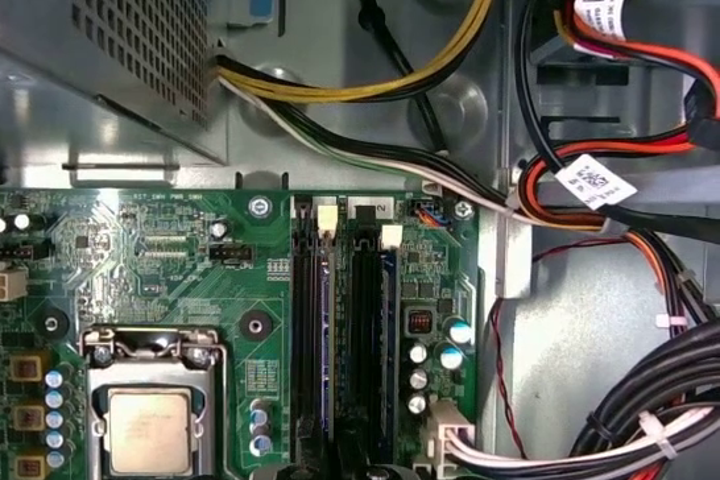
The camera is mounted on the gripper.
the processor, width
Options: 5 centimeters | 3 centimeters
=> 3 centimeters
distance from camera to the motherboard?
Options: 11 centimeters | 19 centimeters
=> 19 centimeters
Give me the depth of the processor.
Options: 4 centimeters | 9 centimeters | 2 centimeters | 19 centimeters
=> 19 centimeters
